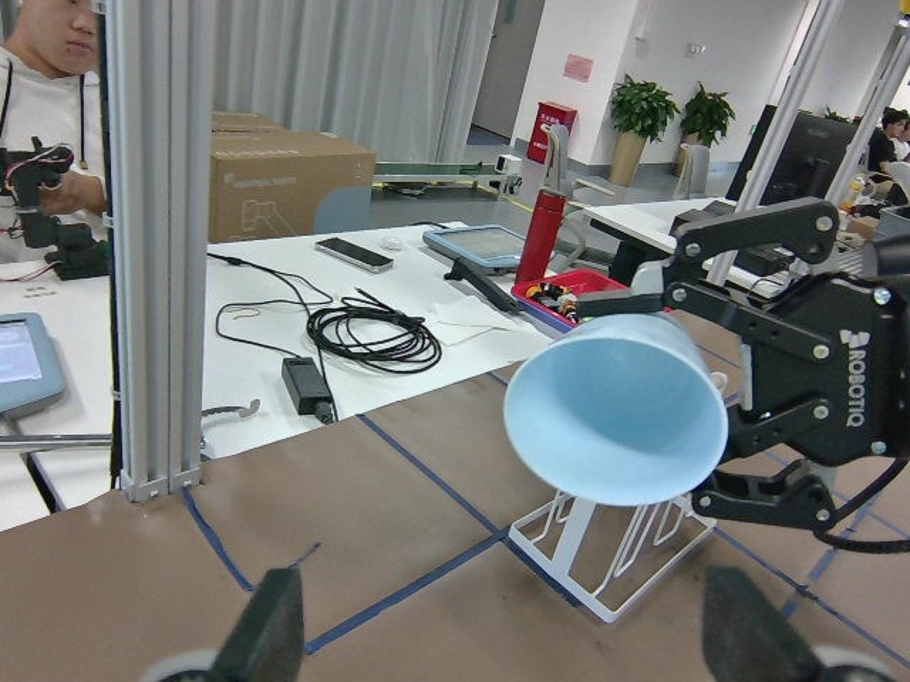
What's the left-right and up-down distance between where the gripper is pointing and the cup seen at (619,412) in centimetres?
6.8 cm right, 0.3 cm up
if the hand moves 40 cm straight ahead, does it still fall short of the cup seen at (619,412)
No
